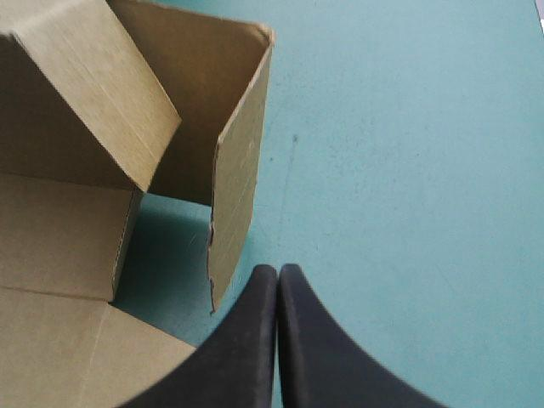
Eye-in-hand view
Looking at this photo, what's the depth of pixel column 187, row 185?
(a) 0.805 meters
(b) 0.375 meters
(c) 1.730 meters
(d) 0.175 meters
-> (b)
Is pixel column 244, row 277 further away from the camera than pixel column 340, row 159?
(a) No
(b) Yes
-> (a)
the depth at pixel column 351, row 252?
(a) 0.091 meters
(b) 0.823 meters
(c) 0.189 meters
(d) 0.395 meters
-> (d)
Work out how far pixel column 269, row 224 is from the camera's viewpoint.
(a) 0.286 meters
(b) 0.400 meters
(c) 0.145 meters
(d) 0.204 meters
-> (b)
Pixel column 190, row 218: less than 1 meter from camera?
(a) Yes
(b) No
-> (a)
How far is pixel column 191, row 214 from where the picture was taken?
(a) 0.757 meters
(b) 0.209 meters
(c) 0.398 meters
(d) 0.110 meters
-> (c)
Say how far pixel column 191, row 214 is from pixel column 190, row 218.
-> 0.005 meters
